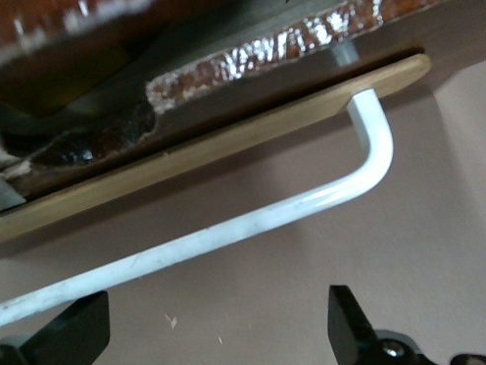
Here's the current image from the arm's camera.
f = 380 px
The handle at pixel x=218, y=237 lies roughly 58 millimeters from the fingertips.
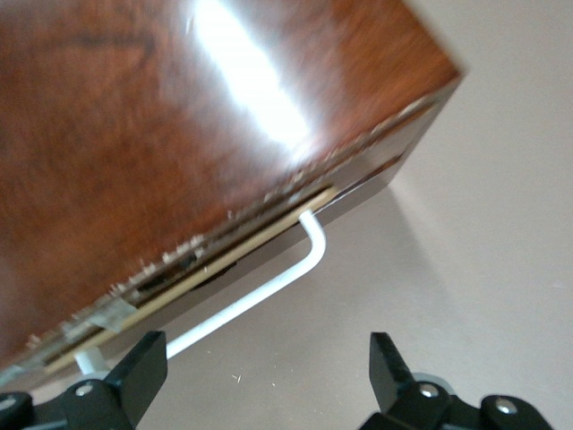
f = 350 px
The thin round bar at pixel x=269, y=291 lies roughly 41 millimeters from the fingertips.
